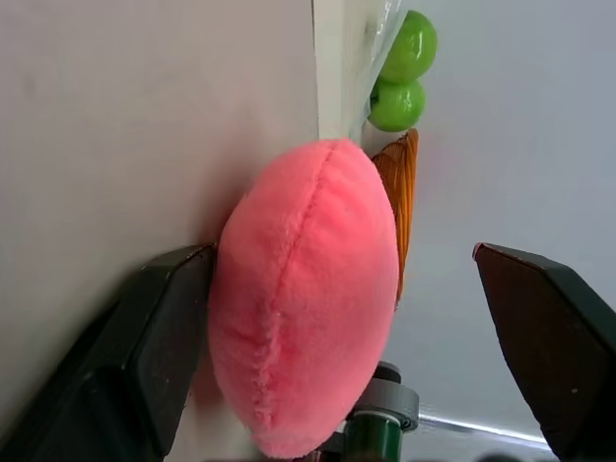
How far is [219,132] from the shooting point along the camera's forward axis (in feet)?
0.35

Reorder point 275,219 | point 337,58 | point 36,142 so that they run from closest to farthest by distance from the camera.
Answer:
point 36,142 < point 275,219 < point 337,58

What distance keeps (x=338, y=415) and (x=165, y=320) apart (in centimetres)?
5.4

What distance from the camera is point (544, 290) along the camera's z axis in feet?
0.24

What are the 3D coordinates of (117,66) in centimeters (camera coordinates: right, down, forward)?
(-3.4, -3.0, 6.9)

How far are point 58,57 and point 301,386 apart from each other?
75 millimetres

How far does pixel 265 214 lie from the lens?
0.08 meters

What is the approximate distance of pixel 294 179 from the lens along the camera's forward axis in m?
0.09

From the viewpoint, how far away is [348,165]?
0.09 metres

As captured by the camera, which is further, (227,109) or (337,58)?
(337,58)

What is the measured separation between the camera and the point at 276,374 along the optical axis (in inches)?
3.19

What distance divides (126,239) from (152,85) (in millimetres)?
31

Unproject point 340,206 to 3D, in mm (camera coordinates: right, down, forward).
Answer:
(7, -5, 84)

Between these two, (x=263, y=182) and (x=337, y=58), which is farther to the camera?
(x=337, y=58)

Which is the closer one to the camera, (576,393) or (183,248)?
(576,393)

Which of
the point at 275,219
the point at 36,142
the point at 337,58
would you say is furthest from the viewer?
the point at 337,58

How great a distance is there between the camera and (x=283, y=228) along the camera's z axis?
0.258 feet

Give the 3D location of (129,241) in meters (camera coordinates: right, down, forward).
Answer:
(-0.035, 0.002, 0.077)

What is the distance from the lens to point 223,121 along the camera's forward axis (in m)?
0.11

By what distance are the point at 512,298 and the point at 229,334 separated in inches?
2.44

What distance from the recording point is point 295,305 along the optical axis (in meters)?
0.08

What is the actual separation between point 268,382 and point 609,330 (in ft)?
0.20

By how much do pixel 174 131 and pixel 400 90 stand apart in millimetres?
411
